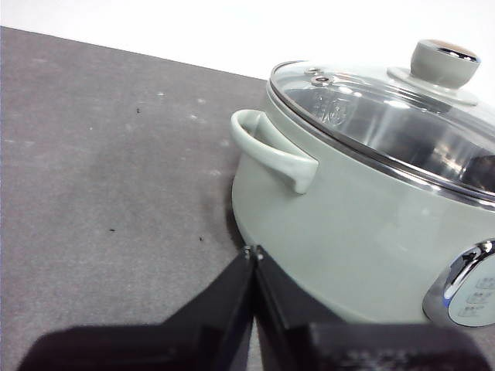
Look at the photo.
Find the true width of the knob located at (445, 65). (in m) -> approx. 0.044 m
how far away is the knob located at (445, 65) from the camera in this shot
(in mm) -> approx. 243 mm
